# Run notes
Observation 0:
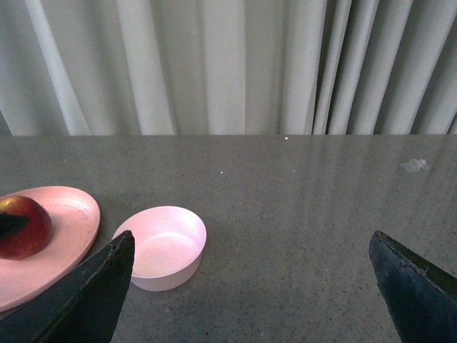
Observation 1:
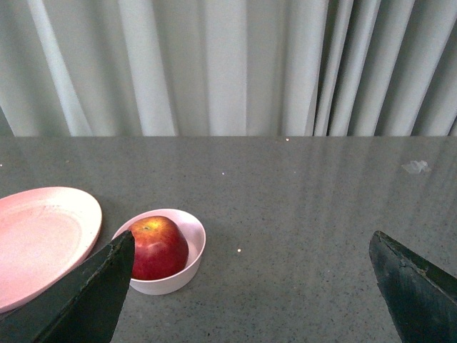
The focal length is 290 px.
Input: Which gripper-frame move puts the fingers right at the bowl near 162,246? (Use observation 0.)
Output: Left 10.3 cm, down 22.1 cm, forward 22.3 cm.
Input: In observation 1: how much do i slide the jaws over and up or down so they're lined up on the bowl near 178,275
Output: Left 6.7 cm, down 20.1 cm.
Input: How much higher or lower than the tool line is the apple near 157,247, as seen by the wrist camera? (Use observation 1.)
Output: Down 16.8 cm.
